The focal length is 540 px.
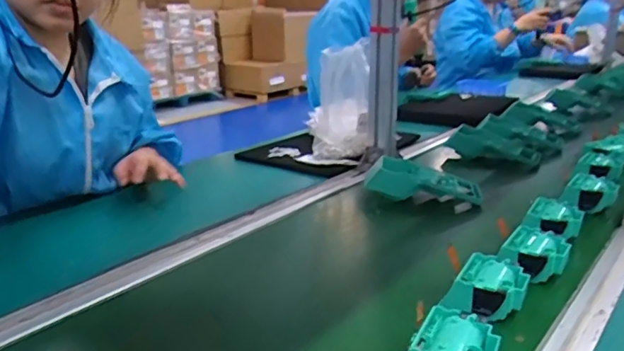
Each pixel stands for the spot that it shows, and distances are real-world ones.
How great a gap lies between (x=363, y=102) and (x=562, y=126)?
58.3 centimetres

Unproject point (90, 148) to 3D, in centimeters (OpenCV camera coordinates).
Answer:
(-35.7, -4.4, 86.6)

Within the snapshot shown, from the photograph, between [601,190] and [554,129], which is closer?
[601,190]

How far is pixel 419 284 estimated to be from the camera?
34.51 inches

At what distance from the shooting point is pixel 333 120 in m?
1.114

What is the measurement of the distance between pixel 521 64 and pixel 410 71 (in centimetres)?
102.4

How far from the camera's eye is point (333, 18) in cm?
166.4

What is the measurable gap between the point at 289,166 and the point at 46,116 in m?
0.450

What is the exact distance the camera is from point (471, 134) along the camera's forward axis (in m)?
1.128

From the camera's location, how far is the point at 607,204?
810 mm

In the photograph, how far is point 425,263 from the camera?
0.872 m

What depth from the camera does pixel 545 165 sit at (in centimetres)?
111.2

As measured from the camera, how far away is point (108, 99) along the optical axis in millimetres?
922

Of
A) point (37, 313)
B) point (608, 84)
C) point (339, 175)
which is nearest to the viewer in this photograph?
point (37, 313)

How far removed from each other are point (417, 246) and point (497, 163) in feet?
1.137

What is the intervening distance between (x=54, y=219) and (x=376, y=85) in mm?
614

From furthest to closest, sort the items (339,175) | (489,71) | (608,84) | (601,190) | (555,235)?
1. (489,71)
2. (608,84)
3. (339,175)
4. (601,190)
5. (555,235)

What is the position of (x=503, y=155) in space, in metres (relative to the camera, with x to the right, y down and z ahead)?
(0.392, -0.041, 1.100)

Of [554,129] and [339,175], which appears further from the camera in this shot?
[554,129]

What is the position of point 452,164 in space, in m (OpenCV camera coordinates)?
(0.304, -0.024, 1.165)

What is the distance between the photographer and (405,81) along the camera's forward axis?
184.8 centimetres

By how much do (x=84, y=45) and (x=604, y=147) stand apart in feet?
3.203
